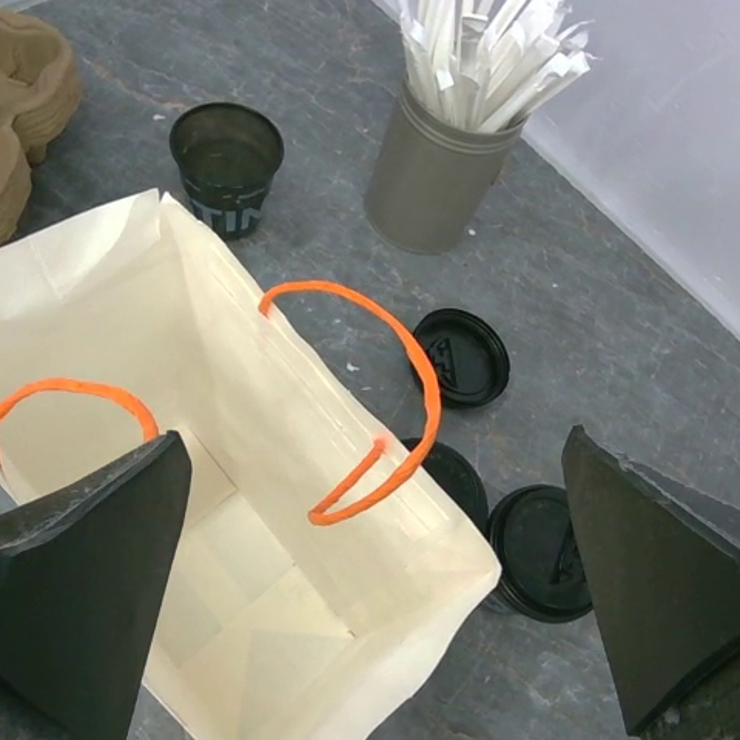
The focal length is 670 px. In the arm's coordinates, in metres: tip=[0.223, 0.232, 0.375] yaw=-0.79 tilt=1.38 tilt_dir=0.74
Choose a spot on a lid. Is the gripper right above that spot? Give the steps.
Lid: pixel (532, 540)
Going straight down, the gripper lands at: (260, 633)
Offset right in the picture ≈ 0.164 m
Offset up in the picture ≈ 0.050 m
Picture right, in the arm's axes = (cos(yaw), sin(yaw)) = (cos(-0.79), sin(-0.79)) = (0.704, -0.710)
Picture up, in the arm's axes = (-sin(yaw), cos(yaw)) = (0.710, 0.704)
Move = offset right × picture right + offset up × picture up = 0.164 × (0.704, -0.710) + 0.050 × (0.710, 0.704) = (0.151, -0.081) m
Goal = tip + move = (0.223, 0.232) + (0.151, -0.081) = (0.374, 0.151) m
Length of the move = √(0.151² + (-0.081)²) = 0.171 m
Lined up (within 0.02 m)? 0.171 ≥ 0.02, so no
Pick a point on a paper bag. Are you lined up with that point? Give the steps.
Paper bag: pixel (315, 612)
Going straight down, the gripper lands at: (260, 633)
Offset right in the picture ≈ 0.037 m
Offset up in the picture ≈ 0.015 m
Picture right, in the arm's axes = (cos(yaw), sin(yaw)) = (cos(-0.79), sin(-0.79)) = (0.704, -0.710)
Picture up, in the arm's axes = (-sin(yaw), cos(yaw)) = (0.710, 0.704)
Move = offset right × picture right + offset up × picture up = 0.037 × (0.704, -0.710) + 0.015 × (0.710, 0.704) = (0.037, -0.016) m
Goal = tip + move = (0.223, 0.232) + (0.037, -0.016) = (0.260, 0.216) m
Length of the move = √(0.037² + (-0.016)²) = 0.040 m
Lined up (within 0.02 m)? 0.040 ≥ 0.02, so no
